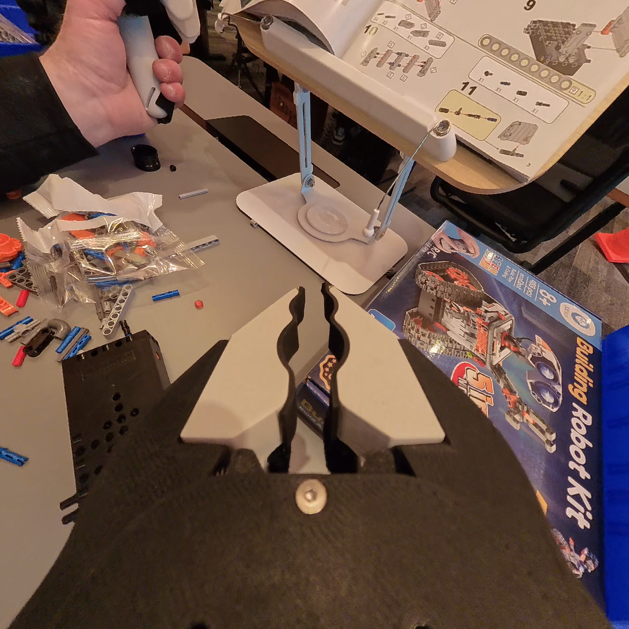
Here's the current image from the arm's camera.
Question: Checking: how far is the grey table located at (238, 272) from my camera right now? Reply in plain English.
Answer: In this image, the depth of the grey table located at (238, 272) is roughly 30.2 cm.

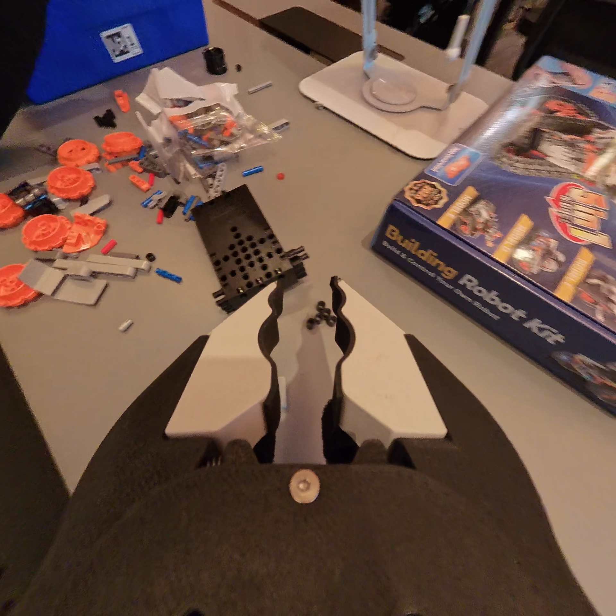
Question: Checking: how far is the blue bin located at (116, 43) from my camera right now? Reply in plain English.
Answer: In this image, the depth of the blue bin located at (116, 43) is roughly 34.2 cm.

